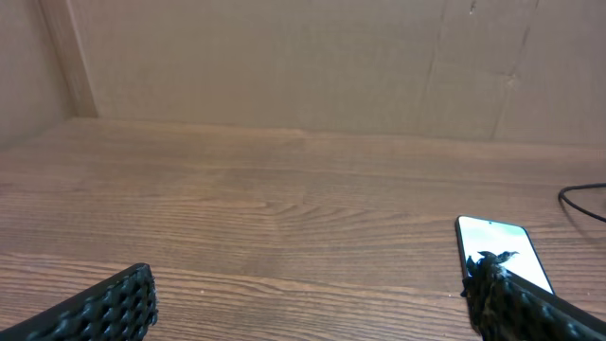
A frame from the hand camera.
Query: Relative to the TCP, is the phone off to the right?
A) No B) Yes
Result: B
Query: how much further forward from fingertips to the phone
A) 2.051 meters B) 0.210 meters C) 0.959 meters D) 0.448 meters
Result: B
